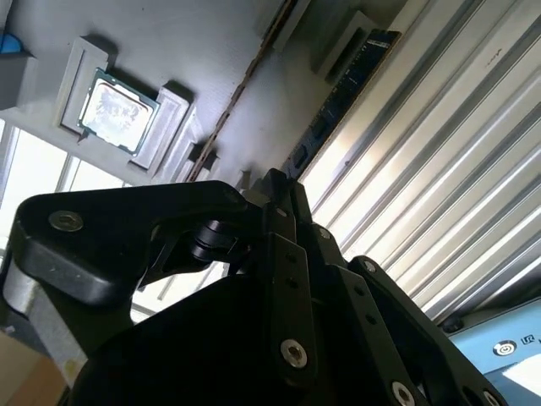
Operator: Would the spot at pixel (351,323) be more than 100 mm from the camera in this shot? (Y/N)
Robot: N
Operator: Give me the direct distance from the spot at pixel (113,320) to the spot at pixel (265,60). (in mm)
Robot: 160
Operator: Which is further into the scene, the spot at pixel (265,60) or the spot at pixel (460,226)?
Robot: spot at pixel (460,226)
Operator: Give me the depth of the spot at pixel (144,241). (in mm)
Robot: 77
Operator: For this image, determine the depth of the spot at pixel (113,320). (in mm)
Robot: 67
